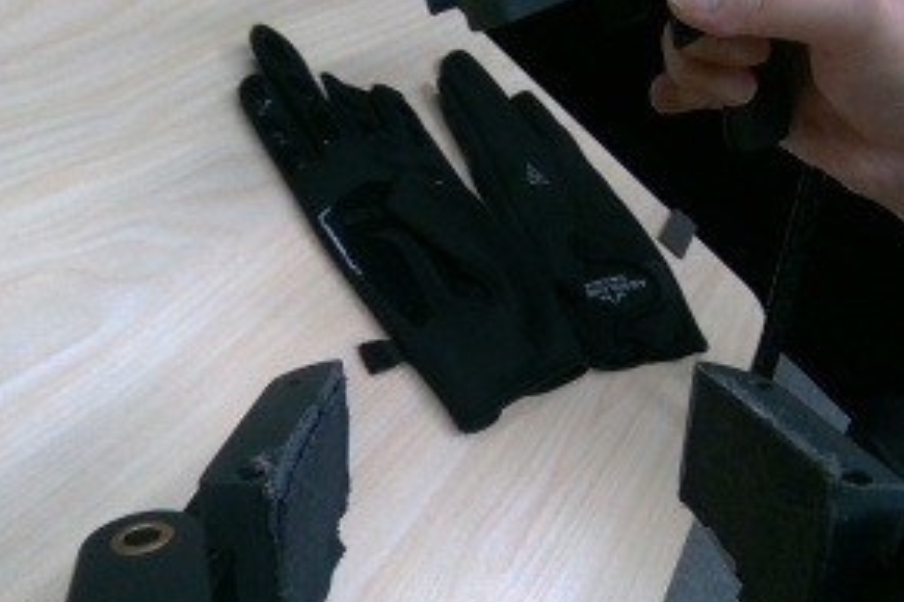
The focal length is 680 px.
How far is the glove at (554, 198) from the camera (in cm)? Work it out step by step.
Physical size ≈ 21.4 cm
Opposite edges: (461, 54), (659, 361)
Size in pixels = √((659 − 461)² + (361 − 54)²) = 365 px
Depth = focal length × physical size ÷ size in pixels = 680 × 21.4 ÷ 365 = 39.9 cm
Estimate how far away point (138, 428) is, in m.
0.215
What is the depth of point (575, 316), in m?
0.329
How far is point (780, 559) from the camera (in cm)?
7.9
